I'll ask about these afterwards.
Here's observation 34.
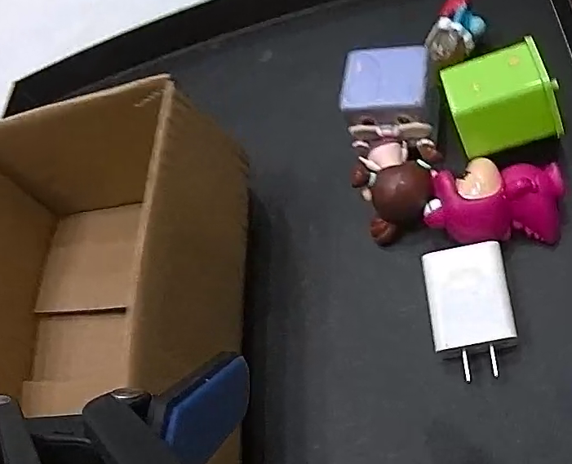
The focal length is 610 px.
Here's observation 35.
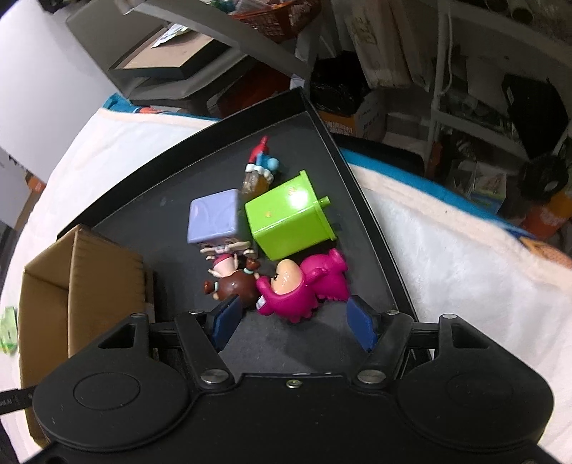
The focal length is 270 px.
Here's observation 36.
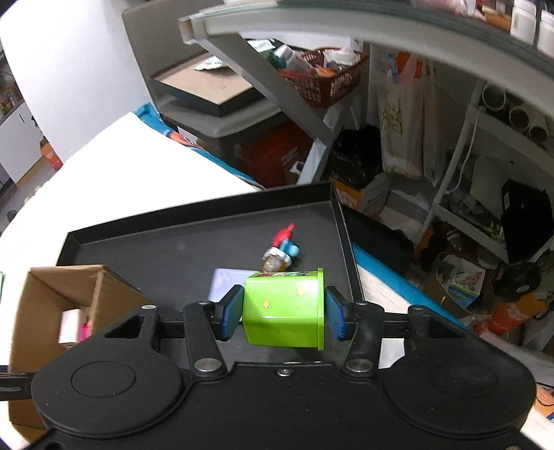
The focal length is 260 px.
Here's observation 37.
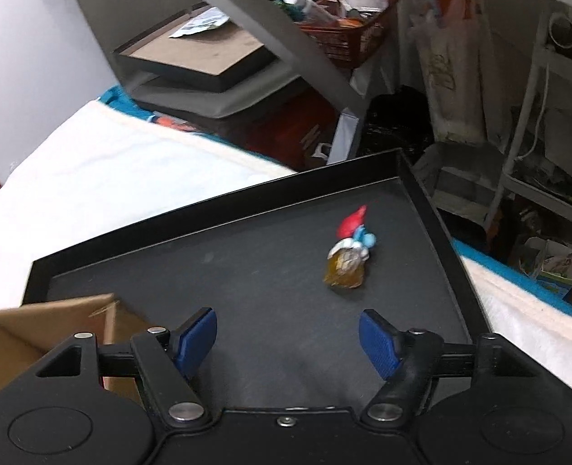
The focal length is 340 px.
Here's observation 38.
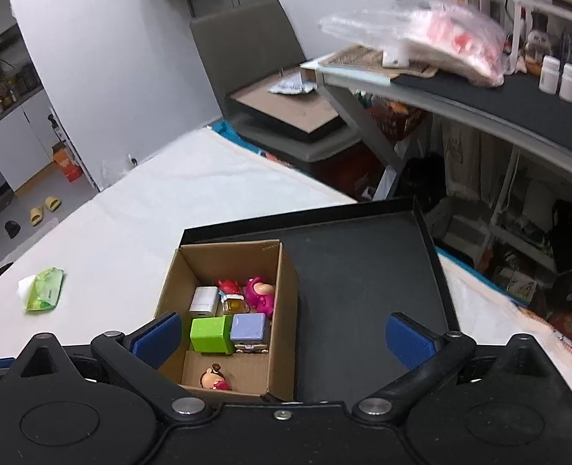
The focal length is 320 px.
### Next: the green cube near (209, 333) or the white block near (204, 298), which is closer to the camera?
The green cube.

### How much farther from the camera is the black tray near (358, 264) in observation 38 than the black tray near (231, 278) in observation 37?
18.7cm.

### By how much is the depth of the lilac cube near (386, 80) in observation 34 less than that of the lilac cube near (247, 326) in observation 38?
8.8cm.

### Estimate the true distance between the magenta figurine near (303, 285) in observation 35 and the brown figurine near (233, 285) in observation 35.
4.9cm.

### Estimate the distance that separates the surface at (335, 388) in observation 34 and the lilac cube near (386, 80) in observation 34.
14.6cm.

